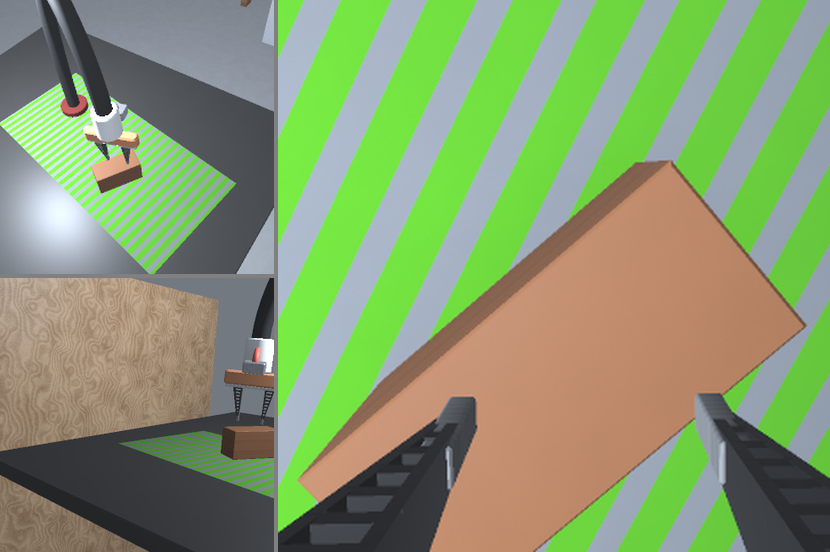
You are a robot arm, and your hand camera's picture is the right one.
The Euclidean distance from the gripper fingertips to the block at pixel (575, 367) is 1.5 cm.
